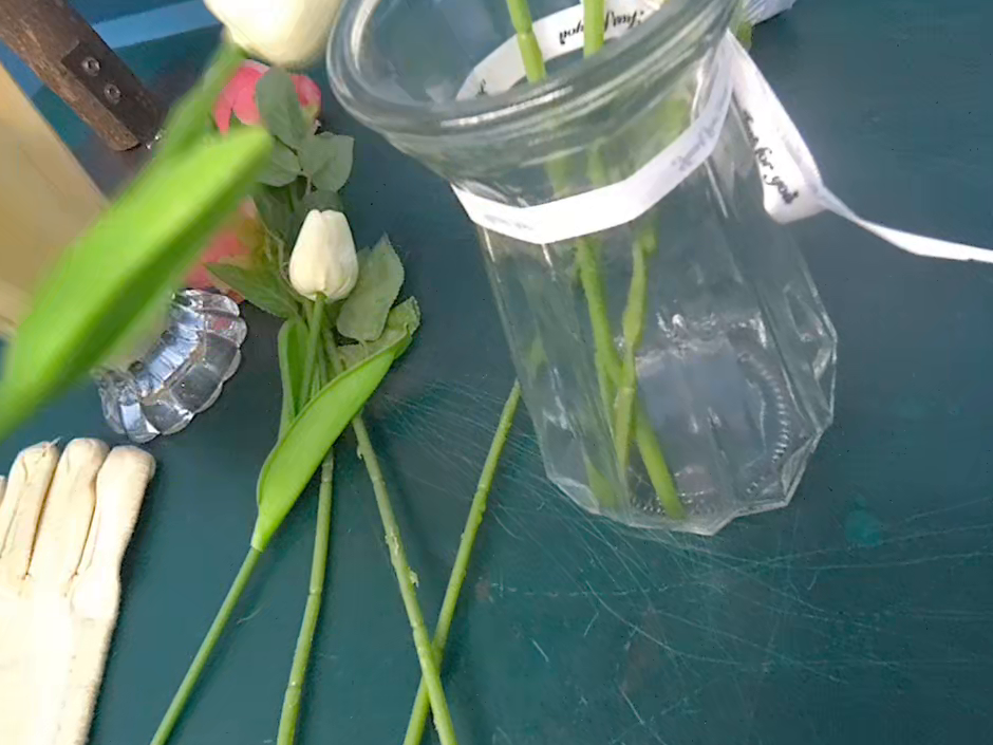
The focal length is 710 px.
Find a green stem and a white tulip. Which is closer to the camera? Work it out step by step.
Green stem: pixel (319, 564), depth ≈ 31.5 cm
White tulip: pixel (325, 252), depth ≈ 36.9 cm
Compare the depths: 31.5 < 36.9
Closer to the camera: green stem
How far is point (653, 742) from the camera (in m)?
0.236
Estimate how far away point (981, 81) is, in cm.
32.7
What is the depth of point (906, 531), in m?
0.242
